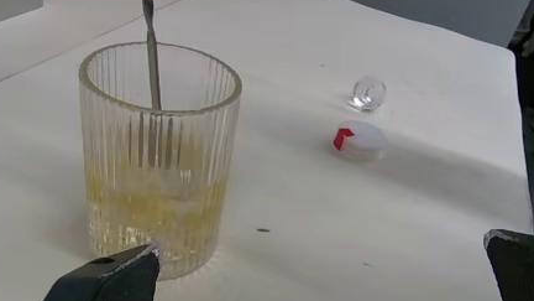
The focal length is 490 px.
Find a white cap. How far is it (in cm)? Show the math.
Pixel: (360, 141)
Edge pixels: (336, 134), (384, 150)
Apparent size = √((384 - 336)² + (150 - 134)²) = 51 px
True size ≈ 3.9 cm
Depth = focal length × true size / apparent size = 490 × 3.9 / 51 = 37.5 cm
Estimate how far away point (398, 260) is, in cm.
29.0
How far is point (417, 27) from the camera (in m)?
0.663
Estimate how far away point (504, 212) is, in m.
0.353
